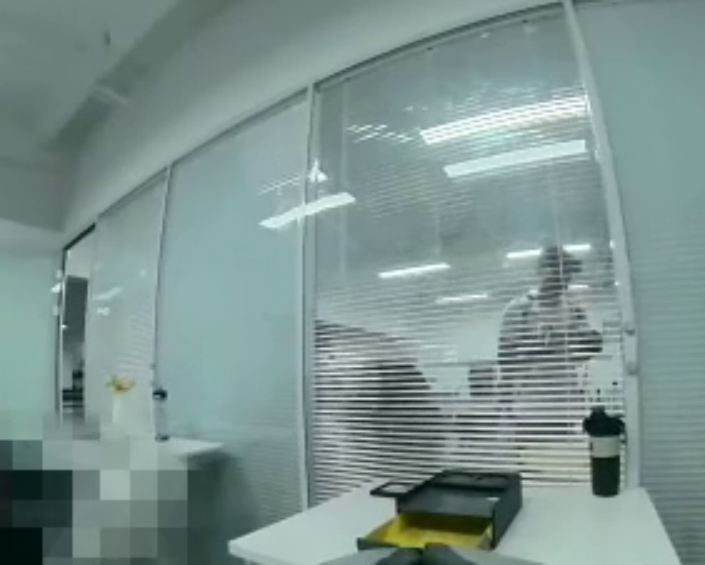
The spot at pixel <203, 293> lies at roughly 1788 millimeters from the camera.
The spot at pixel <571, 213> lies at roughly 954 millimeters from the camera.
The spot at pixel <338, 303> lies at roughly 1335 millimeters from the camera.
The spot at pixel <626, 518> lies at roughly 517 millimeters from the camera.
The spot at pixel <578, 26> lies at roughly 1049 millimeters from the camera.
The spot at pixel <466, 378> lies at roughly 1022 millimeters from the camera.
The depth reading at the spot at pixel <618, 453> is 669 millimeters.
